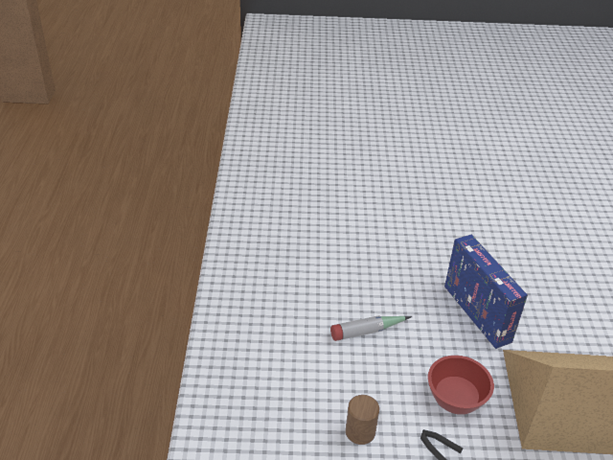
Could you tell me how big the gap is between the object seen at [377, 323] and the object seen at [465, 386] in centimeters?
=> 6.5 cm
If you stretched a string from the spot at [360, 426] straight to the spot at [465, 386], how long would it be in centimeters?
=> 12.5 cm
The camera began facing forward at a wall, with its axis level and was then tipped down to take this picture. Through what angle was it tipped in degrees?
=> 41°
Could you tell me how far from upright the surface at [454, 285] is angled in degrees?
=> 0°
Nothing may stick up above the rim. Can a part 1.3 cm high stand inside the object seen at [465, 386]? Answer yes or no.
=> yes
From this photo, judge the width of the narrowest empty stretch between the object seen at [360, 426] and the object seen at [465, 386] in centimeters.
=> 5.8 cm
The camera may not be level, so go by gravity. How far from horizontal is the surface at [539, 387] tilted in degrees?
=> 90°
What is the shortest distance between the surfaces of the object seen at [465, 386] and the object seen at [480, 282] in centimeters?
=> 4.3 cm
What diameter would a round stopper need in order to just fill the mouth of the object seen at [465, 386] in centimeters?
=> 5.4 cm
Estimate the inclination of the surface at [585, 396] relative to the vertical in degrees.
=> 0°
